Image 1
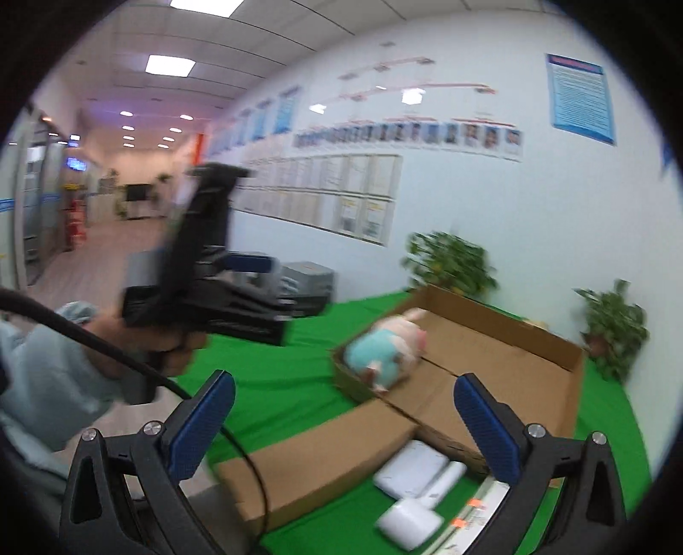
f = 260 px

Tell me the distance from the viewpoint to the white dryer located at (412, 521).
About 18.7 cm.
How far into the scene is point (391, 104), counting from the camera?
About 144.5 cm.
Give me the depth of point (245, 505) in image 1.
About 18.4 cm.
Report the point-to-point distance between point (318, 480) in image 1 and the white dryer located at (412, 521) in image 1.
About 10.7 cm.
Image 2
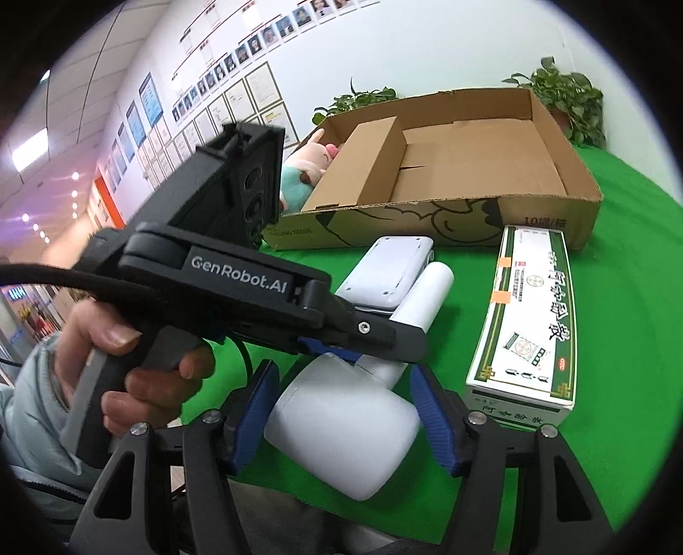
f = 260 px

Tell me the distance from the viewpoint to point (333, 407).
About 9.9 cm.
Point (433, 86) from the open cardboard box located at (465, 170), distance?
About 97.3 cm.
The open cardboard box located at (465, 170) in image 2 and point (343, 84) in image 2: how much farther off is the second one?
About 70.7 cm.
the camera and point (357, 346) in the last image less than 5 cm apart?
No.
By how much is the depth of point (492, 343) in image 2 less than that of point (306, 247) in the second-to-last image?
205.5 cm.
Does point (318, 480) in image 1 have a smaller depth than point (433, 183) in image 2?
Yes.
